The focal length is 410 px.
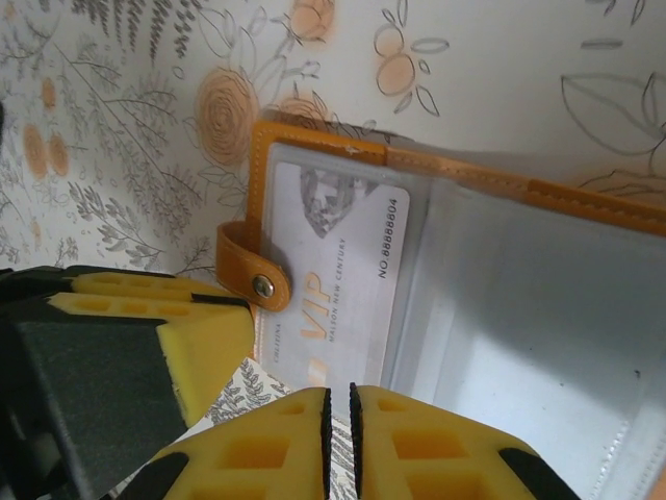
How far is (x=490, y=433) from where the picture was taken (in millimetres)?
68

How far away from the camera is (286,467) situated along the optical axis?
6.1 centimetres

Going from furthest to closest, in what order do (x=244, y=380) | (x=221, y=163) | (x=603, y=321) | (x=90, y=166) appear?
(x=90, y=166)
(x=244, y=380)
(x=221, y=163)
(x=603, y=321)

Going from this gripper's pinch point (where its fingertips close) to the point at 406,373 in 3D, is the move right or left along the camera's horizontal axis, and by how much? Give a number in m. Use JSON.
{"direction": "right", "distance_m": 0.021}

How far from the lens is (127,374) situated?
0.377 ft

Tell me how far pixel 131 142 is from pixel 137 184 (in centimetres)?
2.3

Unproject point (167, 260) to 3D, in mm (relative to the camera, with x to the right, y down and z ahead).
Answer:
(-91, 6, 219)

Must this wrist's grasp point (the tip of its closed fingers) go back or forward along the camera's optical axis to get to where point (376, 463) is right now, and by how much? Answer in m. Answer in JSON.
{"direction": "back", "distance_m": 0.032}

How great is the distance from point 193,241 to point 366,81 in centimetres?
11.9

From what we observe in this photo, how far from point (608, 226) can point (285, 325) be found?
0.113m

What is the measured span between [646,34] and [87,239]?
30.2cm

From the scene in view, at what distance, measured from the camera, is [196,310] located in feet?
0.443

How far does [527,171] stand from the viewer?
106mm

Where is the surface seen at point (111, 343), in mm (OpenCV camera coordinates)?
(-62, 26, 112)

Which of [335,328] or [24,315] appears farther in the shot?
[335,328]

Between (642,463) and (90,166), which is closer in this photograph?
(642,463)

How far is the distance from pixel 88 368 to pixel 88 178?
18.5 centimetres

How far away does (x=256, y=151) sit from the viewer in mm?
153

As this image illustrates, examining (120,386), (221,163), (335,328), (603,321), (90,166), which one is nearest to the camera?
(603,321)

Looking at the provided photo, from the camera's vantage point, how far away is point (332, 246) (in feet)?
0.449

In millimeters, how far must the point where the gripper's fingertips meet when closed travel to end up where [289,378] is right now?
77

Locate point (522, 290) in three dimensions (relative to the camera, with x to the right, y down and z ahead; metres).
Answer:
(0.048, 0.010, 0.103)

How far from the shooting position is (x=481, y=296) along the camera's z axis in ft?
0.361

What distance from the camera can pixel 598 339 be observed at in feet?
0.311

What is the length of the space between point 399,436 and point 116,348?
84mm

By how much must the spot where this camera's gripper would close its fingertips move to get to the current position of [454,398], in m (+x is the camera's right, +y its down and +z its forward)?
(0.034, 0.009, 0.028)
